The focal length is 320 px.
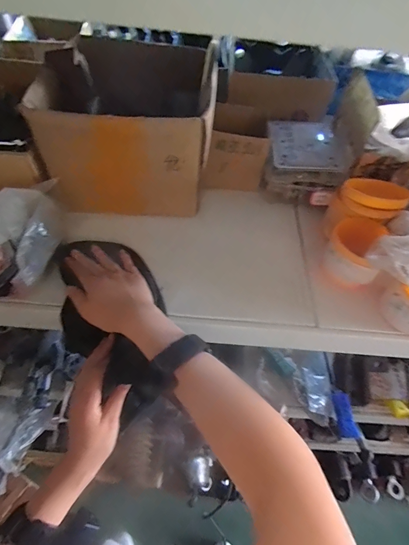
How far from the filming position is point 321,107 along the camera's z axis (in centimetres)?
67.0

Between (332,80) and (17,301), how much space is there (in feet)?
2.304

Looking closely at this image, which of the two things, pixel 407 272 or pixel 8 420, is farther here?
pixel 8 420

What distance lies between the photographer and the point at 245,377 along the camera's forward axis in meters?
0.726

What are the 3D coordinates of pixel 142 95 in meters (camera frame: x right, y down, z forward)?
(-0.092, -0.261, 0.475)

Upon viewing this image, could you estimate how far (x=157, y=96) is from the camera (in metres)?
0.483

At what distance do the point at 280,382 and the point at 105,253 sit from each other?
0.483 meters

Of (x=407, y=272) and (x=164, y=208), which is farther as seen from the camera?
(x=164, y=208)

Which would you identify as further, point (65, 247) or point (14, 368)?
point (14, 368)

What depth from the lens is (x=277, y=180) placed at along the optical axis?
0.534m

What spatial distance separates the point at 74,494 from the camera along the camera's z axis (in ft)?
1.171

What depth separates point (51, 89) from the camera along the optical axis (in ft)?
1.453

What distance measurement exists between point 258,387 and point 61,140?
1.992 ft

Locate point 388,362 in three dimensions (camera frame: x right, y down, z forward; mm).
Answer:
(423, 207, 739)

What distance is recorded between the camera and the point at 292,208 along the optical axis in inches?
21.62

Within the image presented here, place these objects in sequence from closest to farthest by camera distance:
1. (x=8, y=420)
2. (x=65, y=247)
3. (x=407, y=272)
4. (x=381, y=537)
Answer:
(x=407, y=272) < (x=65, y=247) < (x=8, y=420) < (x=381, y=537)

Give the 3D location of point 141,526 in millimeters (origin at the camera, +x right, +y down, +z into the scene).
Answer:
(-205, 827, 1051)

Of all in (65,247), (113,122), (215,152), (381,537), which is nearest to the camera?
(113,122)

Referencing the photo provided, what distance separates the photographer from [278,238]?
549mm

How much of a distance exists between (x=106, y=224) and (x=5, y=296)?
7.12 inches

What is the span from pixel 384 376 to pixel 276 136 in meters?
0.567

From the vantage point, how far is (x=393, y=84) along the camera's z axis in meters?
0.703

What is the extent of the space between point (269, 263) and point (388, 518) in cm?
124.7
